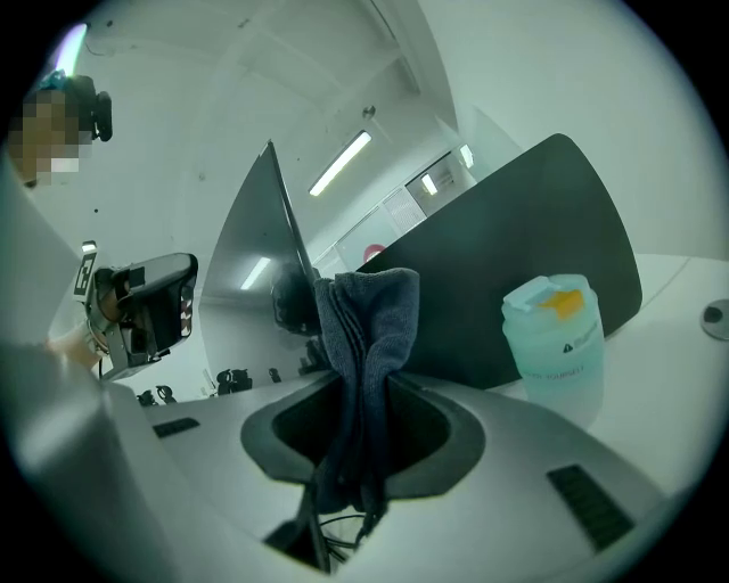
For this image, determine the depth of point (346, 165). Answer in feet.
9.3

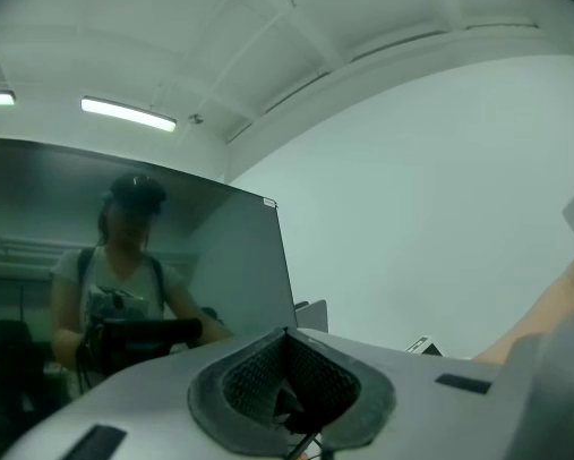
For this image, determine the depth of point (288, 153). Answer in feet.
6.3

